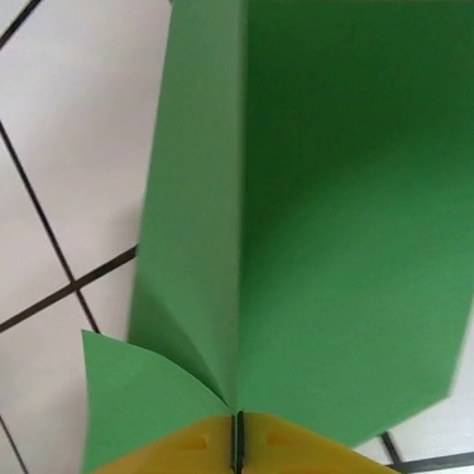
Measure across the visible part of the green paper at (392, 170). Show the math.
Actual size ~ 12.1 cm
Endpoints: (386, 428), (397, 0)
Size in pixels = sqrt((397 - 386)**2 + (428 - 0)**2) = 428 px
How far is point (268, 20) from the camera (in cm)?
13.4
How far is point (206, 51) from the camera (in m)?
0.146
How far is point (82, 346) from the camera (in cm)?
20.8
